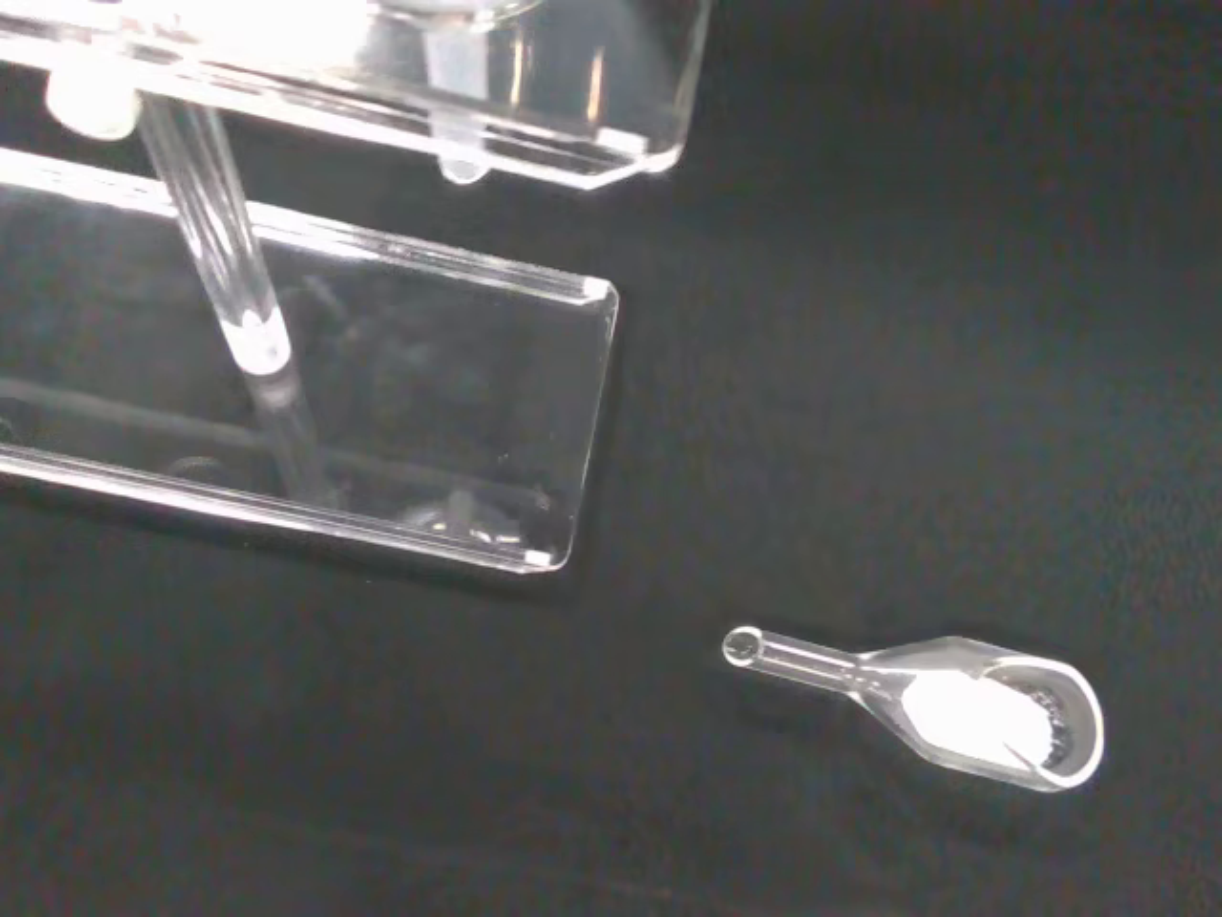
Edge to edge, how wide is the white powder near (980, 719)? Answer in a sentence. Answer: A grasp on the white powder near (980, 719) requires a jaw opening of about 2.1 cm.
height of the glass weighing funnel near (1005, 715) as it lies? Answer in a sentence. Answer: The glass weighing funnel near (1005, 715) rises 1.9 cm from the tabletop.
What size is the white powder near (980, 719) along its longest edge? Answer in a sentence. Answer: Measured along its longest side, the white powder near (980, 719) is about 4.3 cm.
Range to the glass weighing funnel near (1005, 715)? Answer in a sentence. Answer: The camera is separated from the glass weighing funnel near (1005, 715) by 33.2 cm.
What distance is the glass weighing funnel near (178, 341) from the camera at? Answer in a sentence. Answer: Relative to the camera, the glass weighing funnel near (178, 341) sits at a depth of 34.7 cm.
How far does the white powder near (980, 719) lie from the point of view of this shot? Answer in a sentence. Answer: In this image, the depth of the white powder near (980, 719) is roughly 33.2 cm.
